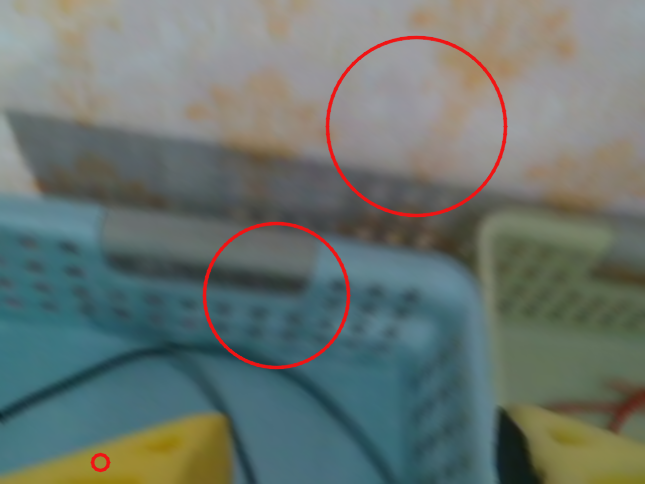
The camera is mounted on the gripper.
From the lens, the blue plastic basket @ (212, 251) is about 0.23 meters away.
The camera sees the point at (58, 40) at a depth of 0.21 meters.
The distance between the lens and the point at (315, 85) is 0.22 meters.
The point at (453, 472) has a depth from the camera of 0.22 meters.
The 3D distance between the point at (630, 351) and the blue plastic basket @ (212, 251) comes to 0.24 meters.
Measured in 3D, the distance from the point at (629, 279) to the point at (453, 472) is 0.13 meters.
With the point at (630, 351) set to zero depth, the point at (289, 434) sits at -0.05 meters.
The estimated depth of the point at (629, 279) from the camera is 0.28 meters.
